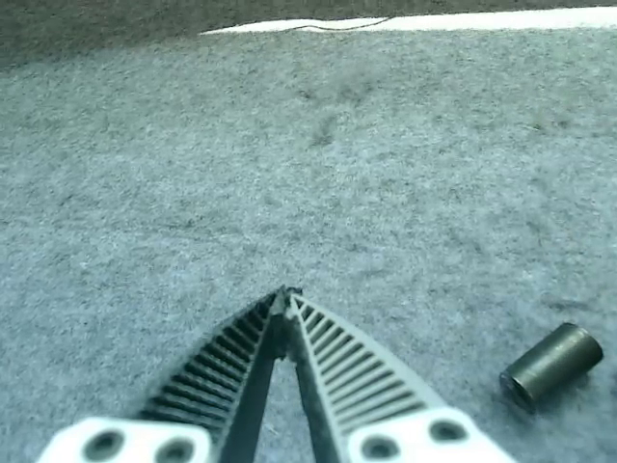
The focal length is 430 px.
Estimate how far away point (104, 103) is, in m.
0.324
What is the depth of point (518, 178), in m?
0.223
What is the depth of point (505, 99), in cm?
25.8
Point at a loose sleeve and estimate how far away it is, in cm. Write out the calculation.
Location: (551, 365)
Opposite edges: (511, 396), (590, 335)
Size in pixels = sqrt((590 - 511)**2 + (396 - 335)**2) = 100 px
Actual size ~ 3.7 cm
Depth = focal length * actual size / size in pixels = 430 * 3.7 / 100 = 15.9 cm
